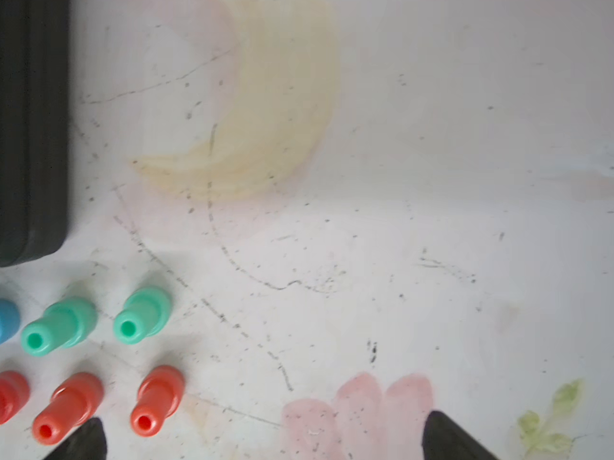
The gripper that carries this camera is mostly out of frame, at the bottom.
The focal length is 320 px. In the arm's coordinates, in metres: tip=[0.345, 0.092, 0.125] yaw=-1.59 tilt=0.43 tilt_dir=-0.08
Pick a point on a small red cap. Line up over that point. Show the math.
Small red cap: at (161, 391)
Where the gripper would land: (257, 328)
Gap right in the image ≈ -0.055 m
Gap up in the image ≈ -0.029 m
Image right, in the arm's axes = (cos(yaw), sin(yaw)) = (cos(-1.59), sin(-1.59)) = (-0.019, -1.000)
Image up, in the arm's axes = (-sin(yaw), cos(yaw)) = (1.000, -0.019)
Move = gap right × image right + gap up × image up = -0.055 × (-0.019, -1.000) + (-0.029) × (1.000, -0.019) = (-0.028, 0.056) m
Goal = tip + move = (0.345, 0.092) + (-0.028, 0.056) = (0.317, 0.148) m
Length of the move = √((-0.028)² + 0.056²) = 0.063 m
Lined up already (within 0.02 m)? 0.063 ≥ 0.02, so no
